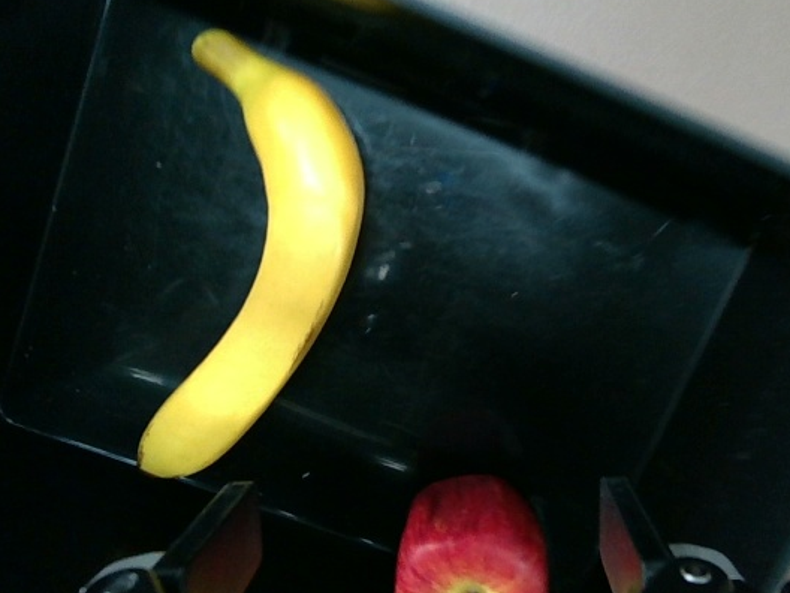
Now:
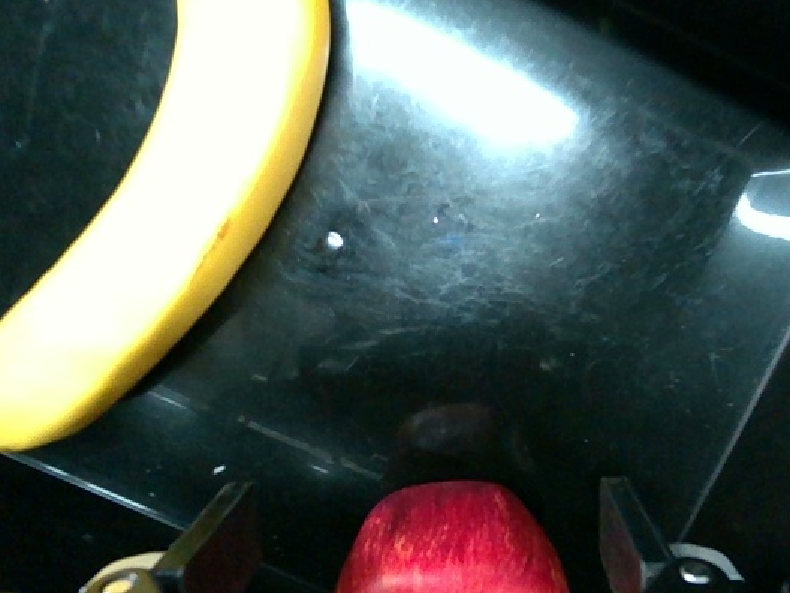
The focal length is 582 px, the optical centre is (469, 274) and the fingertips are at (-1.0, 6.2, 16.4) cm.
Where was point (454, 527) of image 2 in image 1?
[470, 510]
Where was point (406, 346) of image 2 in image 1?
[428, 386]
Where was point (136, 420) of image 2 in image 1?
[247, 446]
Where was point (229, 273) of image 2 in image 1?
[306, 351]
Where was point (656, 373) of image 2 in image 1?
[602, 393]
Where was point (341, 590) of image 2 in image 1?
[404, 552]
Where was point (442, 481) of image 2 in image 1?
[459, 475]
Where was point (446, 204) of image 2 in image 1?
[451, 290]
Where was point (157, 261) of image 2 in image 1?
[268, 358]
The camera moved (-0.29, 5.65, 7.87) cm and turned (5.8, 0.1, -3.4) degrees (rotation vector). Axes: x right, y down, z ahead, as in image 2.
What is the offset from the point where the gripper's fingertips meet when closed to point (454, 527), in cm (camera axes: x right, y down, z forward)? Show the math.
Match in image 1: (470, 510)
Lens distortion: small
Without the rotation = (470, 510) rotated by (-5.8, -0.1, 3.4) degrees = (453, 581)
Parallax in y = 581 - 527 = 54 px
Pixels from centre = 581 - 274 = 307 px
Depth = (focal length * move down - pixels from centre * move ahead) / parallax = (582 * 5.65 - 307 * 7.87) / 54 = (3288.3 - 2416.09) / 54 = 872.21 / 54 = 16.2 cm
Right of the camera = (x - centre x) * depth / focal length = (454 - 469) * 16.2 / 582 = -0.4 cm
Down from the camera = (y - centre y) * depth / focal length = (527 - 274) * 16.2 / 582 = 7.0 cm
Offset = (right, down, depth) - fingertips = (-0.4, 7.0, 16.2) - (-1.0, 6.2, 16.4) = (0.6, 0.8, -0.2) cm
If I closed now, would that point be between the fingertips? yes
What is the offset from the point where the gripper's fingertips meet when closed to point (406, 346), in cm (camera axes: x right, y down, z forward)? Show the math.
Match in image 1: (428, 386)
Lens distortion: small
Without the rotation = (428, 386) rotated by (-5.8, -0.1, 3.4) degrees = (417, 446)
Parallax in y = 446 - 346 = 100 px
Pixels from centre = 446 - 274 = 172 px
Depth = (focal length * move down - pixels from centre * move ahead) / parallax = (582 * 5.65 - 172 * 7.87) / 100 = (3288.3 - 1353.64) / 100 = 1934.66 / 100 = 19.3 cm
Right of the camera = (x - centre x) * depth / focal length = (406 - 469) * 19.3 / 582 = -2.1 cm
Down from the camera = (y - centre y) * depth / focal length = (346 - 274) * 19.3 / 582 = 2.4 cm
Offset = (right, down, depth) - fingertips = (-2.1, 2.4, 19.3) - (-1.0, 6.2, 16.4) = (-1.1, -3.8, 2.9) cm
If I closed now, would that point be between the fingertips? no
